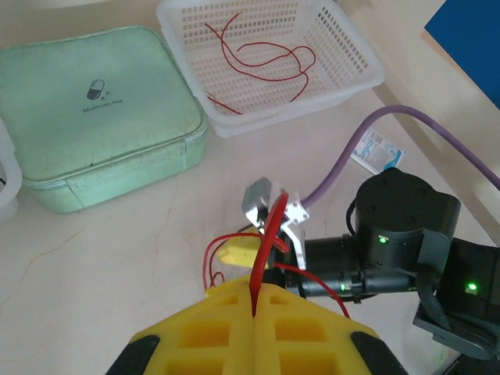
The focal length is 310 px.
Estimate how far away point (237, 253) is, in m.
0.348
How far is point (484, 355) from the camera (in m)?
0.228
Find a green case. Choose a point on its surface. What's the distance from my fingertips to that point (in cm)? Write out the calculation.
Where the fingertips would meet: at (255, 301), depth ≈ 9.4 cm
Green case: at (101, 141), depth ≈ 39.1 cm
Forward = object depth − fingertip depth = 39.1 − 9.4 = 29.7 cm
Right of the fingertips ≈ -19.1 cm
Down from the fingertips ≈ -9.4 cm
Straight-line distance = √(forward² + right² + down²) = √(29.7² + (-19.1)² + (-9.4)²) = 36.5 cm
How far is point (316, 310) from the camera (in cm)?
7.4
